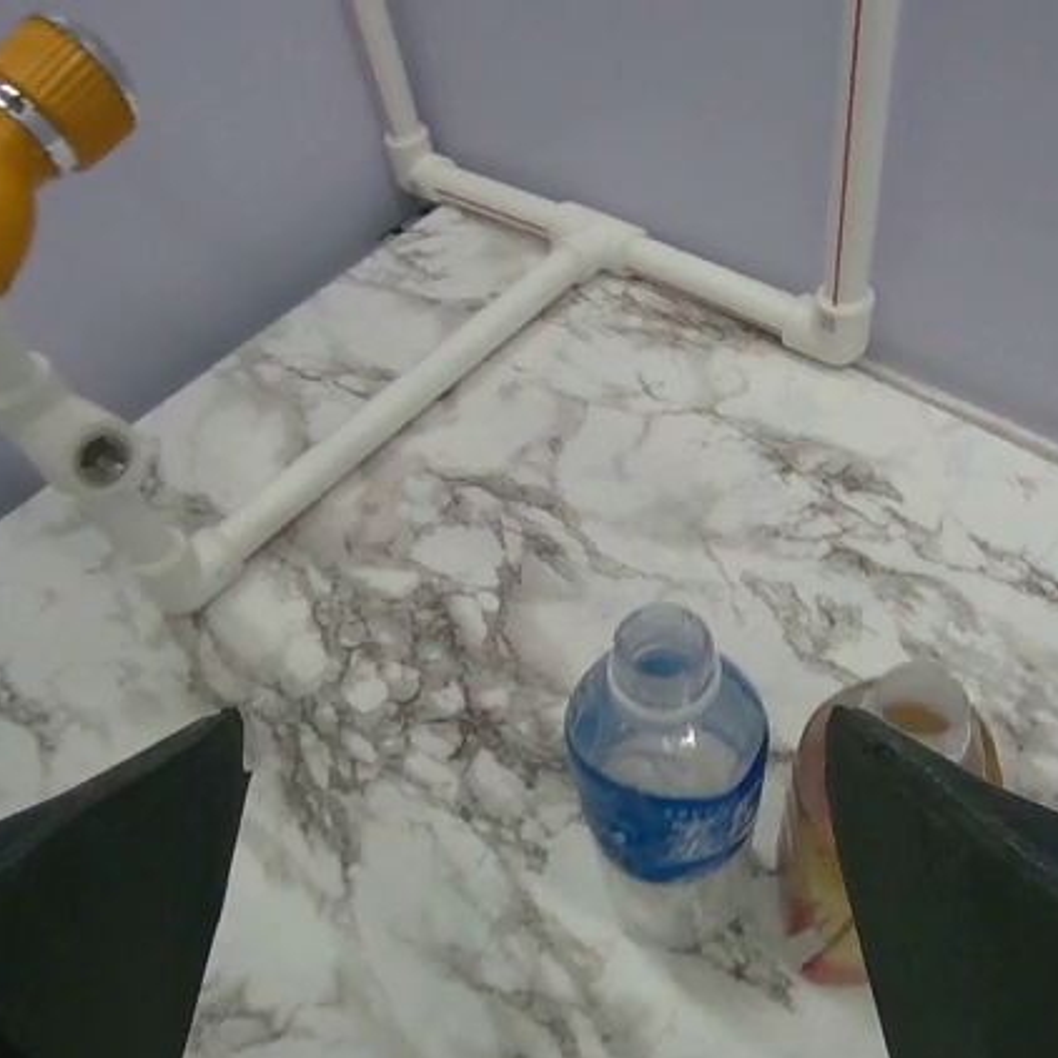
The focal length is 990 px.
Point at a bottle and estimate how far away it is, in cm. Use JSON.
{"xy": [665, 715], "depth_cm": 27.0}
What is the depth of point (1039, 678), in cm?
47.0
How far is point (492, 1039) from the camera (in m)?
0.41
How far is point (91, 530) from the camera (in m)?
0.61
